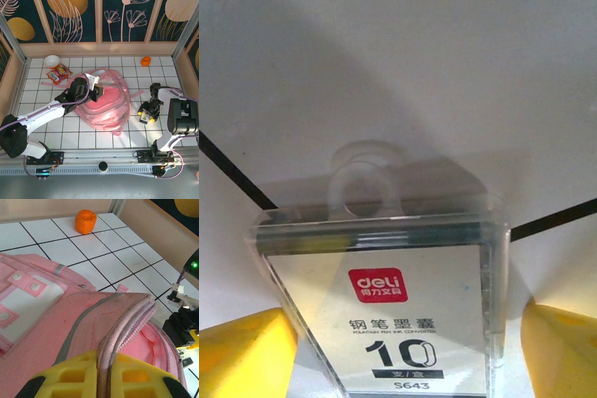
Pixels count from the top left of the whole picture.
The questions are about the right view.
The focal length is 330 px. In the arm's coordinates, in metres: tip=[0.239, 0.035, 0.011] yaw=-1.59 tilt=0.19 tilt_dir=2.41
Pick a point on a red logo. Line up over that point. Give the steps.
Red logo: at (378, 285)
Going straight down, the gripper lands at: (406, 323)
Offset right in the image ≈ -0.005 m
Offset up in the image ≈ 0.024 m
Image right, in the arm's axes = (cos(yaw), sin(yaw)) = (cos(-1.59), sin(-1.59)) = (-0.019, -1.000)
Image up, in the arm's axes = (-sin(yaw), cos(yaw)) = (1.000, -0.019)
Move = offset right × image right + offset up × image up = -0.005 × (-0.019, -1.000) + 0.024 × (1.000, -0.019) = (0.024, 0.005) m
Target = tip + move = (0.239, 0.035) + (0.024, 0.005) = (0.263, 0.040) m
Length of the move = √(0.024² + 0.005²) = 0.025 m
Lined up before the move (within 0.02 m)? 0.025 ≥ 0.02, so no
